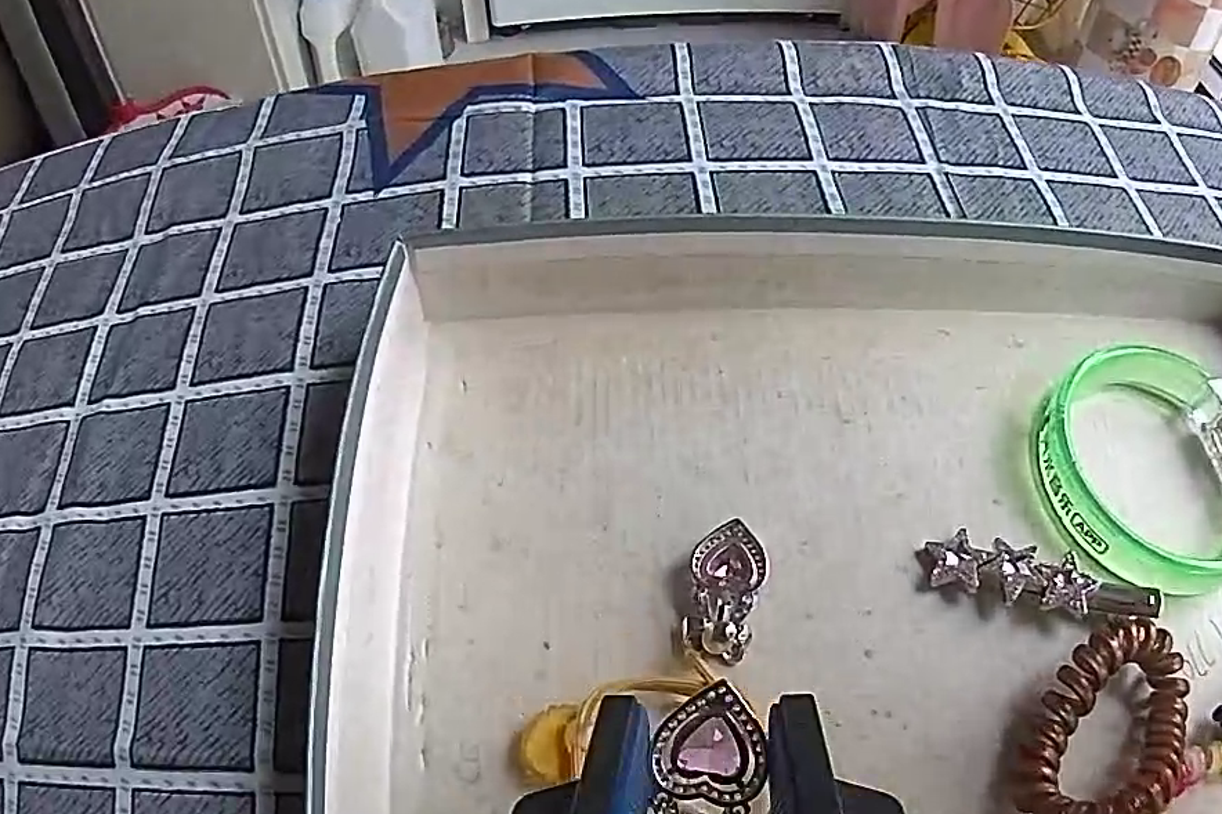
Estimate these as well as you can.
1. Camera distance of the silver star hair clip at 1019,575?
roughly 199 mm
